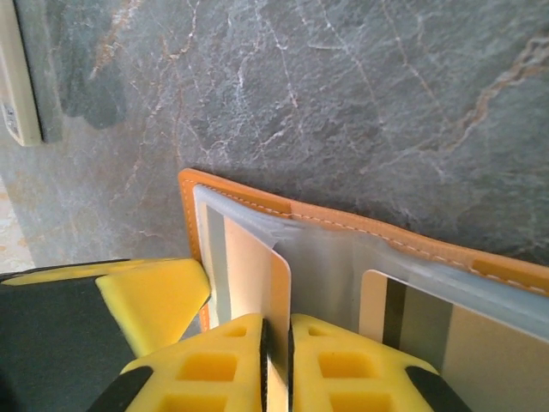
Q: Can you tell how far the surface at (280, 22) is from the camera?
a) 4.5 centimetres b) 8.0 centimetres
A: b
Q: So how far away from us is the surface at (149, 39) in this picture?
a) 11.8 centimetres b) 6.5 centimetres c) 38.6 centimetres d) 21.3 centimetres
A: a
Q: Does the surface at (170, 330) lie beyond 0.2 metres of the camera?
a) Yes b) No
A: b
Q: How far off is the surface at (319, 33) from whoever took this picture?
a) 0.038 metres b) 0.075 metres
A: b
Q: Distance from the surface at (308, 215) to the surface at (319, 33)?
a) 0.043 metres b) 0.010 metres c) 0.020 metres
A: a
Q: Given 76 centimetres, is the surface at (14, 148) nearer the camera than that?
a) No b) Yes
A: b
